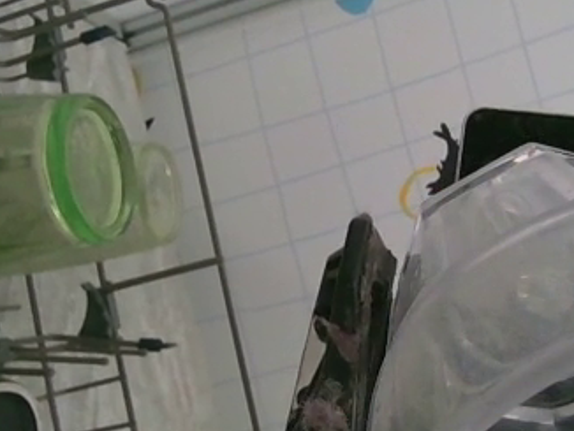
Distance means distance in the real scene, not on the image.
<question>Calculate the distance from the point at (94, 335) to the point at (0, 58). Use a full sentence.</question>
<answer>The point at (94, 335) and the point at (0, 58) sit about 20.0 centimeters from each other.</answer>
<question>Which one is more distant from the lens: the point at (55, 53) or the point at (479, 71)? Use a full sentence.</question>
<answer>Between the point at (55, 53) and the point at (479, 71), the one lying at greater depth is the point at (479, 71).</answer>
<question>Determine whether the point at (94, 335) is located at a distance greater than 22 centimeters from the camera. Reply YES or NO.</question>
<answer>YES</answer>
